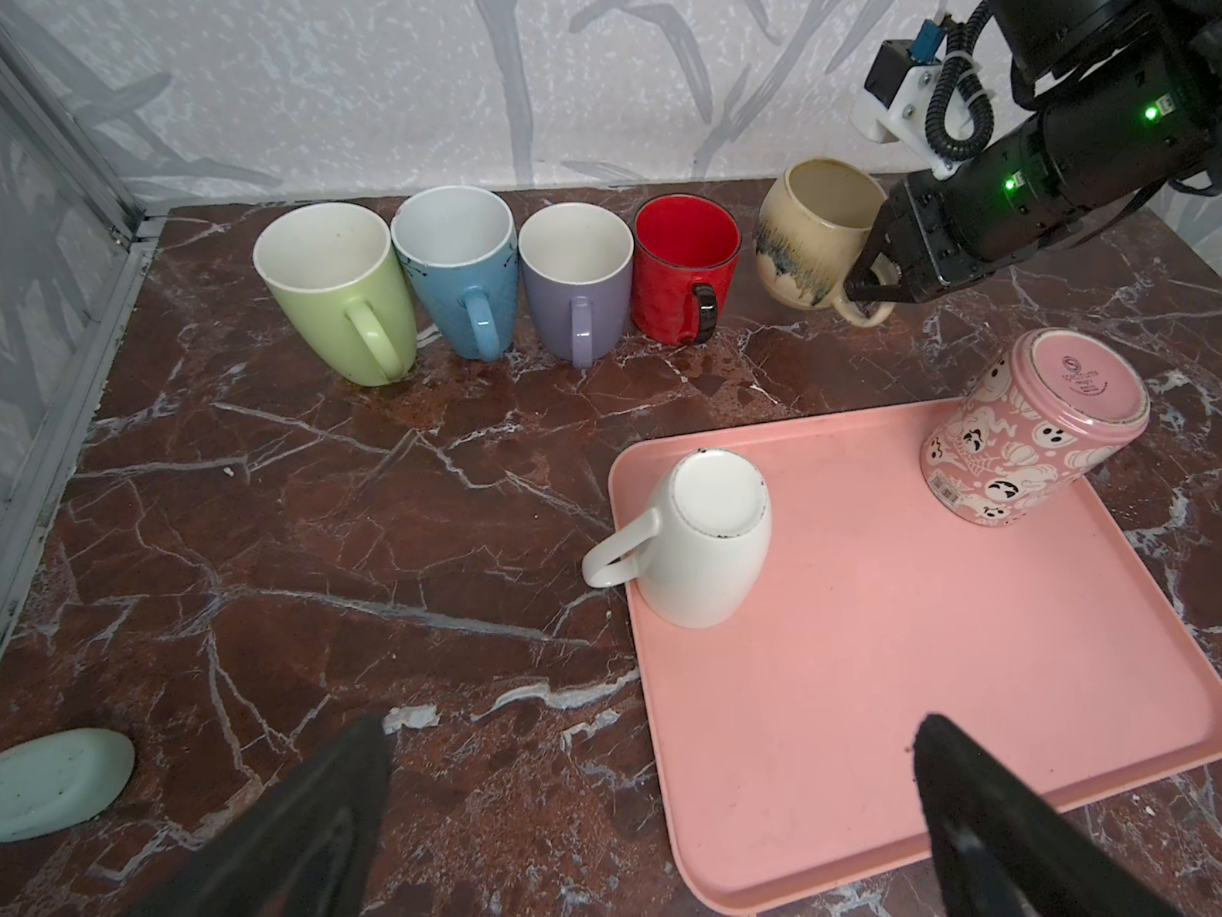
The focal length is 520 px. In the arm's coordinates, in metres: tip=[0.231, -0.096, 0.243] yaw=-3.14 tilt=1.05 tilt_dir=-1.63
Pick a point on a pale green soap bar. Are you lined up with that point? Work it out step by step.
Pale green soap bar: at (44, 784)
Spot straight below the gripper: (614, 793)
Offset right in the picture: about -0.274 m
Offset up in the picture: about 0.001 m
Picture right, in the arm's axes = (cos(yaw), sin(yaw)) = (cos(-3.14), sin(-3.14)) = (-1.000, -0.002)
Picture up, in the arm's axes = (-sin(yaw), cos(yaw)) = (0.002, -1.000)
Move = offset right * picture right + offset up * picture up = -0.274 * (-1.000, -0.002) + 0.001 * (0.002, -1.000) = (0.274, 0.000) m
New position = tip + move = (0.231, -0.096) + (0.274, 0.000) = (0.505, -0.096) m
Distance to move = sqrt(0.274^2 + 0.000^2) = 0.274 m
Lined up (within 0.02 m)? 0.274 >= 0.02, so no
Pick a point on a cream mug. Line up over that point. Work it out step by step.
Cream mug: at (811, 229)
Spot straight below the gripper: (614, 793)
Offset right in the picture: about 0.126 m
Offset up in the picture: about 0.327 m
Picture right, in the arm's axes = (cos(yaw), sin(yaw)) = (cos(-3.14), sin(-3.14)) = (-1.000, -0.002)
Picture up, in the arm's axes = (-sin(yaw), cos(yaw)) = (0.002, -1.000)
Move = offset right * picture right + offset up * picture up = 0.126 * (-1.000, -0.002) + 0.327 * (0.002, -1.000) = (-0.125, -0.327) m
New position = tip + move = (0.231, -0.096) + (-0.125, -0.327) = (0.106, -0.423) m
Distance to move = sqrt((-0.125)^2 + (-0.327)^2) = 0.350 m
Lined up to begin with (within 0.02 m)? 0.350 >= 0.02, so no
